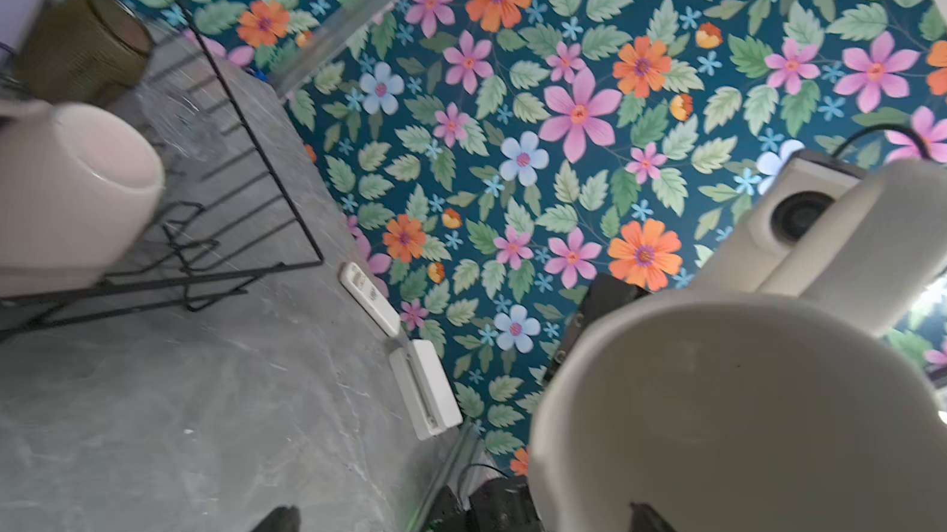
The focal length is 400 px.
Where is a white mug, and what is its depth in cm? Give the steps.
Position in the image: (39, 209)
Edge pixels: (39, 101), (39, 292)
Size in pixels = 292 − 101 = 191 px
Real size ≈ 10.3 cm
Depth = focal length × real size / size in pixels = 400 × 10.3 / 191 = 21.6 cm
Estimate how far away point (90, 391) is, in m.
0.280
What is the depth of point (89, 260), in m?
0.243
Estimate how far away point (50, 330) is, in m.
0.276
